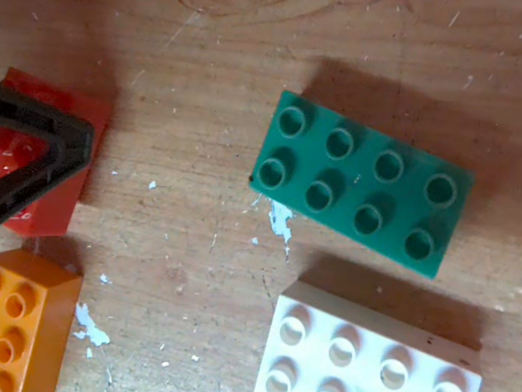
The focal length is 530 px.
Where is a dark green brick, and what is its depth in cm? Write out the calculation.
Pixel: (389, 195)
Edges: (264, 141), (455, 227)
Size in the image = √((455 - 264)² + (227 - 141)²) = 209 px
Real size ≈ 6.3 cm
Distance = focal length × real size / size in the image = 530 × 6.3 / 209 = 16.0 cm
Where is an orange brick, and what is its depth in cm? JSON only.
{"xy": [25, 293], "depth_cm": 19.2}
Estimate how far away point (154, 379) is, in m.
0.199
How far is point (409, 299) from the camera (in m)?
0.174
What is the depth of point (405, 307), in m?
0.174
